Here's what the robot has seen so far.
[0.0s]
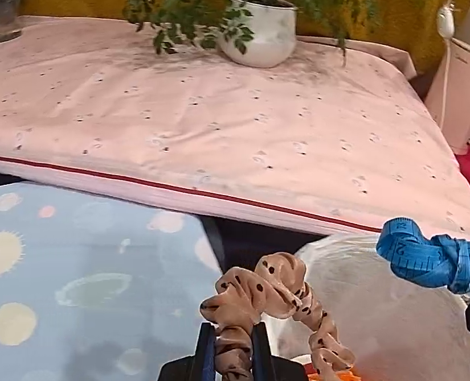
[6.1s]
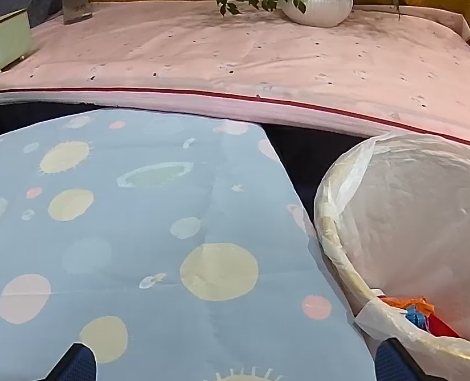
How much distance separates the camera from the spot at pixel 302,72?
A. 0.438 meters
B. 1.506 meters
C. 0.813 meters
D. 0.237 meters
A.
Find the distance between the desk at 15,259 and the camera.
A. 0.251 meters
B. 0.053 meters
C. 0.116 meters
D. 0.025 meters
A.
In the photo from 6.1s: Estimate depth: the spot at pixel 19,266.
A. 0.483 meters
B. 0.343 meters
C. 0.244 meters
C.
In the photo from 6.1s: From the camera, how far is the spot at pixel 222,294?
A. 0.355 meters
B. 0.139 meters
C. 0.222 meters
C.
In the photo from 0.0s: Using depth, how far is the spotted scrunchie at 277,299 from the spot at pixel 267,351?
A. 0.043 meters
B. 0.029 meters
B.
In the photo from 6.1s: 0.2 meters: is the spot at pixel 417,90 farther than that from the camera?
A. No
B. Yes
B.
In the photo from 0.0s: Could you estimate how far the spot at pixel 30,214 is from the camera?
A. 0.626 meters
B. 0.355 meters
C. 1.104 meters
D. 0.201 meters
B.
